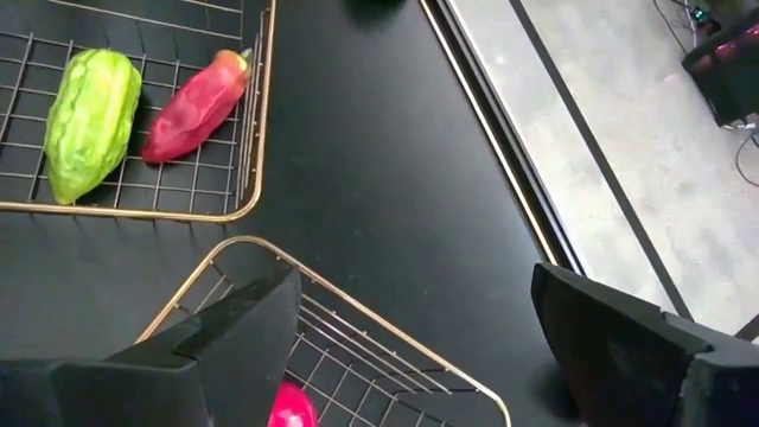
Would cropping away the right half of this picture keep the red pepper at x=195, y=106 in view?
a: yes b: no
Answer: a
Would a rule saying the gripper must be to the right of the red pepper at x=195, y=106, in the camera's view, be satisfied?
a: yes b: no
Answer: a
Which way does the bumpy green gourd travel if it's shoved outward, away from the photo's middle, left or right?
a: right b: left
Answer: b
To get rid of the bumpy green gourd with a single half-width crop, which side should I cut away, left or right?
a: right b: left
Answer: b
